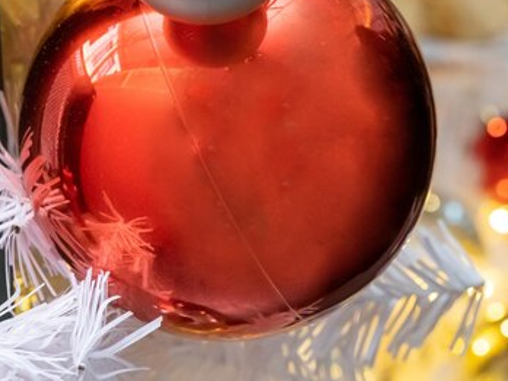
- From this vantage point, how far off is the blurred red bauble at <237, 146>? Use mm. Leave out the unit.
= 559
